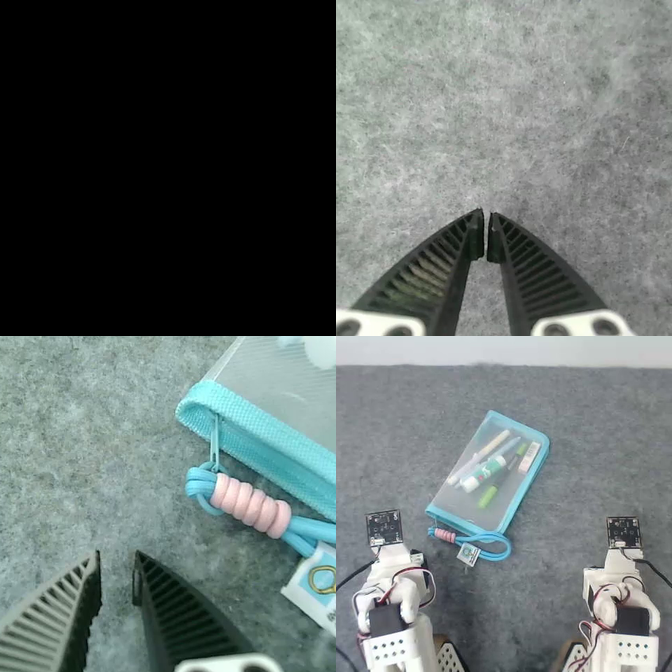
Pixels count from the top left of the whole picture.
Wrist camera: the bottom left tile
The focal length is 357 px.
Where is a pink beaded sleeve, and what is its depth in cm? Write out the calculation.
Location: (251, 503)
Opposite edges: (214, 488), (287, 524)
Size in the image = sqrt((287 - 214)^2 + (524 - 488)^2) = 81 px
Actual size: about 3.2 cm
Depth = focal length * actual size / size in the image = 357 * 3.2 / 81 = 14.1 cm
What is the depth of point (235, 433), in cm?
15.6
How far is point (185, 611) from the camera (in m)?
0.102
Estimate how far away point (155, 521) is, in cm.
15.6
